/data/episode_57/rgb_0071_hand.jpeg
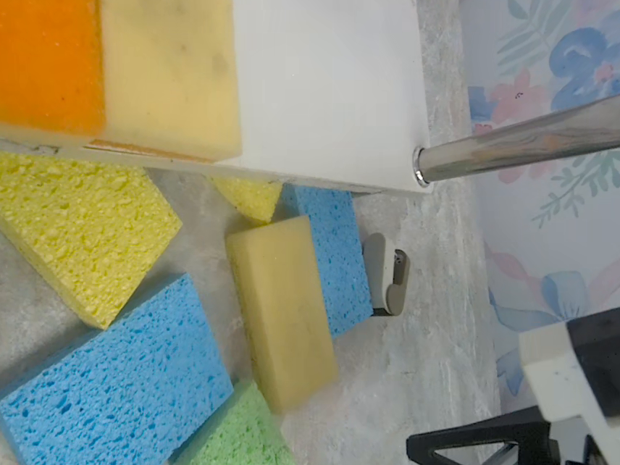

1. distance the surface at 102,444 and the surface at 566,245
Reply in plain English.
About 25.9 inches, straight-line.
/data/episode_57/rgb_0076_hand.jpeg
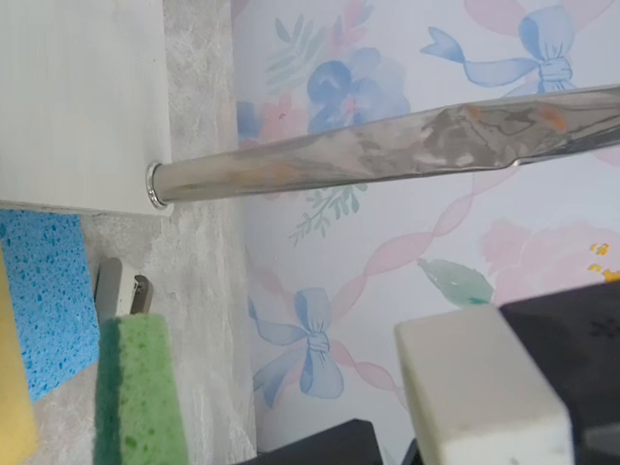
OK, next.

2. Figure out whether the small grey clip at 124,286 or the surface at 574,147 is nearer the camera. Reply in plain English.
That would be the surface at 574,147.
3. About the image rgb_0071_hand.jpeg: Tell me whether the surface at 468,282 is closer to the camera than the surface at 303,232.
No.
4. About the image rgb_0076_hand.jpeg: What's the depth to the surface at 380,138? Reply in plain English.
The surface at 380,138 sits about 10.8 inches away.
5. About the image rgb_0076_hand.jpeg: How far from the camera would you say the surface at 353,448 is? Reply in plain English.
The depth is 6.5 inches.
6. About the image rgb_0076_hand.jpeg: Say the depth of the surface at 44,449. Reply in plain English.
I'd estimate 10.9 inches.
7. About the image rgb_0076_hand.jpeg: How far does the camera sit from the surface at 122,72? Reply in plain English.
Depth: 11.4 inches.
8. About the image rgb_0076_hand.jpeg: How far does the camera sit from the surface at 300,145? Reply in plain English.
The camera is 11.2 inches from the surface at 300,145.
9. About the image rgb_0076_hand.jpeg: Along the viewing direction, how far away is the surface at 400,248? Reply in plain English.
25.9 inches, roughly.
